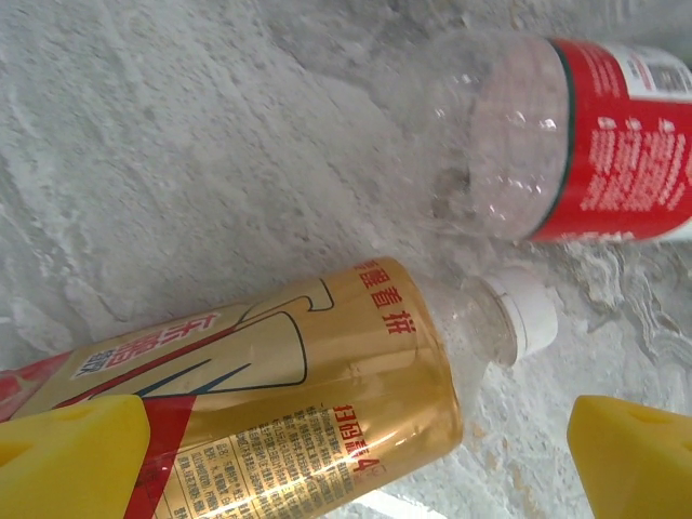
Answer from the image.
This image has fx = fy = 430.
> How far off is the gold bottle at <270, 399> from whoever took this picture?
4.1 inches
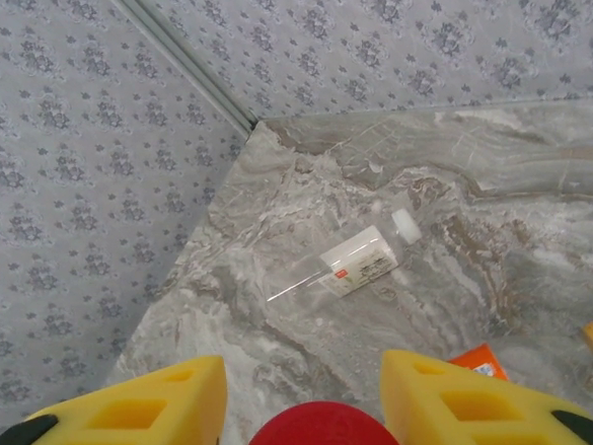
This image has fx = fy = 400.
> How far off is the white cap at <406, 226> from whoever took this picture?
16.9 inches
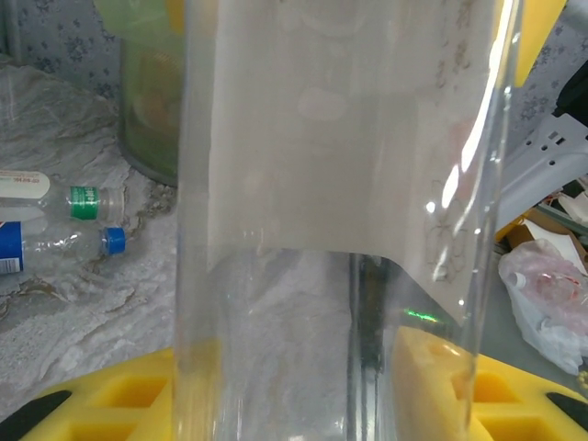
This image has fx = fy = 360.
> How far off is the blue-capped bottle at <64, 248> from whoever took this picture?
15.3 inches
